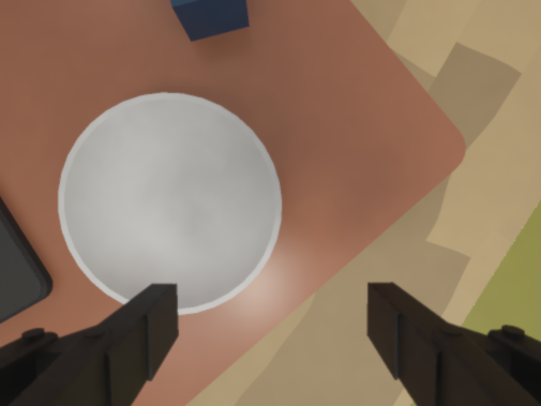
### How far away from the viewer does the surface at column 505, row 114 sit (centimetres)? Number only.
17.5

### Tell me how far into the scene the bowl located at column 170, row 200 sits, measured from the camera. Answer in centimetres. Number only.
17.3

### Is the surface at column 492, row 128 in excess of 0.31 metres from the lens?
No

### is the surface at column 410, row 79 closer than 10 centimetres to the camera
No

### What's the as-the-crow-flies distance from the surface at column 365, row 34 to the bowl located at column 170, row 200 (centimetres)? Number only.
14.5

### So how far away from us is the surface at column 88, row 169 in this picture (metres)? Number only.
0.156

